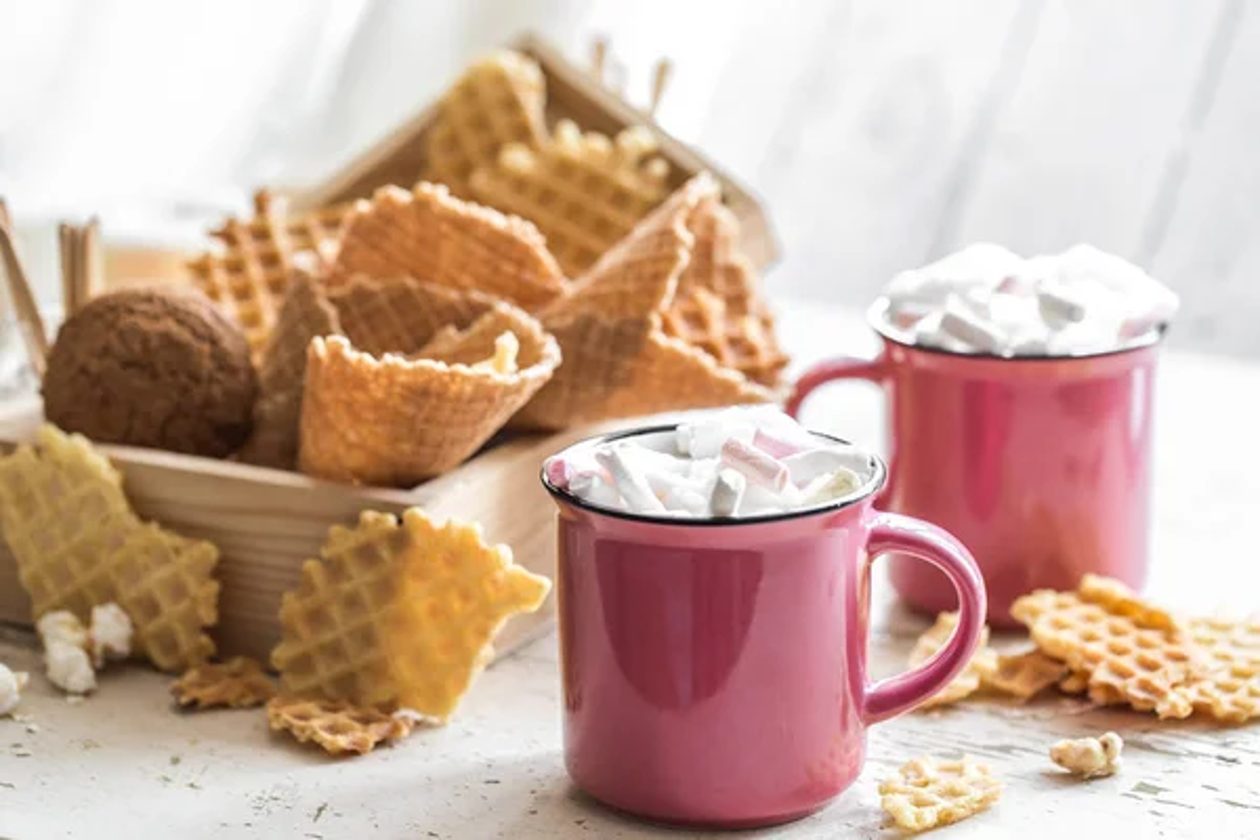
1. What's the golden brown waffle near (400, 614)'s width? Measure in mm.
approx. 79 millimetres
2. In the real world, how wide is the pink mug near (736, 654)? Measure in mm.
approx. 101 millimetres
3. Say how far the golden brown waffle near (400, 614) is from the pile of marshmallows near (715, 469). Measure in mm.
approx. 117 millimetres
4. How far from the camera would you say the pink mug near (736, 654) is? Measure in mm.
approx. 715 millimetres
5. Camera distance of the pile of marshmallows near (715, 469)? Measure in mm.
approx. 730 millimetres
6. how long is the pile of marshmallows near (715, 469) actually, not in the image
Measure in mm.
approx. 82 millimetres
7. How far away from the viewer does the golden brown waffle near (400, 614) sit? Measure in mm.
approx. 800 millimetres
